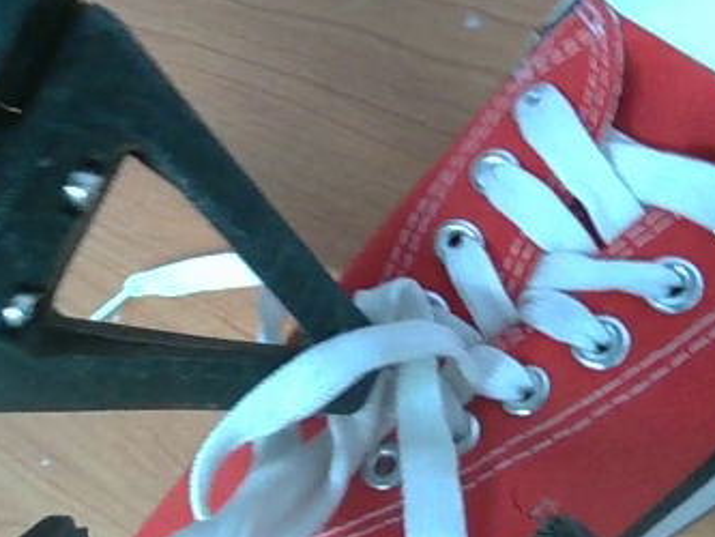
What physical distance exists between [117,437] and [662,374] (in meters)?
0.16

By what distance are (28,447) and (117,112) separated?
0.17 metres

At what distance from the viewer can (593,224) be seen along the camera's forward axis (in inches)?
6.44

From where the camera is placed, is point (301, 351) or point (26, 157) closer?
point (26, 157)

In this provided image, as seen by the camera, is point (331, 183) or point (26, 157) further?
point (331, 183)

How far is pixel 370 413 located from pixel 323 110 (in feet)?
0.39

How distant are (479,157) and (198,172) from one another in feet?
0.21

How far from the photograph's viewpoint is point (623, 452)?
0.486 ft

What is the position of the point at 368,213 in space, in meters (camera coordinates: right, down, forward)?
(0.003, -0.015, 0.231)

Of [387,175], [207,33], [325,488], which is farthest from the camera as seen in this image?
[207,33]

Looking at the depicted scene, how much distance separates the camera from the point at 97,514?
0.787ft

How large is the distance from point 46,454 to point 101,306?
0.05m

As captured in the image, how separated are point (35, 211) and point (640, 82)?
11.5 cm

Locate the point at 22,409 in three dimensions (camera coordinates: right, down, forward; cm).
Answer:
(-5.1, 2.2, 12.6)

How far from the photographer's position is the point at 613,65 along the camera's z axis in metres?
0.17

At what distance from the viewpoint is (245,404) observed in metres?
0.14

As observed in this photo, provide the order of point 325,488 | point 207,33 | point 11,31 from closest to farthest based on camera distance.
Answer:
point 11,31 < point 325,488 < point 207,33

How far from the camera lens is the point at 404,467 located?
0.15 m

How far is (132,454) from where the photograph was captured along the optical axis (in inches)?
9.47

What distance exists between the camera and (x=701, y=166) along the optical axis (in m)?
0.15

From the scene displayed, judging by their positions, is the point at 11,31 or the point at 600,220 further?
the point at 600,220

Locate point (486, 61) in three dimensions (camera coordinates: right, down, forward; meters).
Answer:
(0.034, -0.056, 0.229)

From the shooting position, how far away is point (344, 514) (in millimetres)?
151
